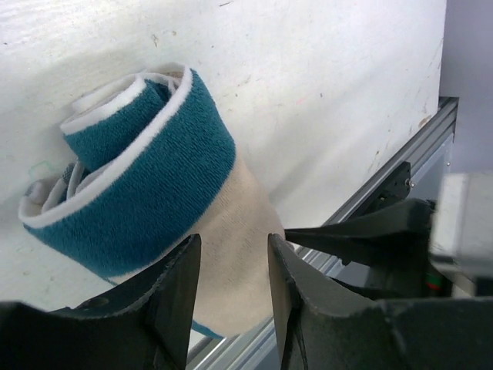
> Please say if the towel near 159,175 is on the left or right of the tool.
left
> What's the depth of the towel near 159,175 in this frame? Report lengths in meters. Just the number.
0.14
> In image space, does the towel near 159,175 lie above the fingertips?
yes
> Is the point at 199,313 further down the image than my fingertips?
yes
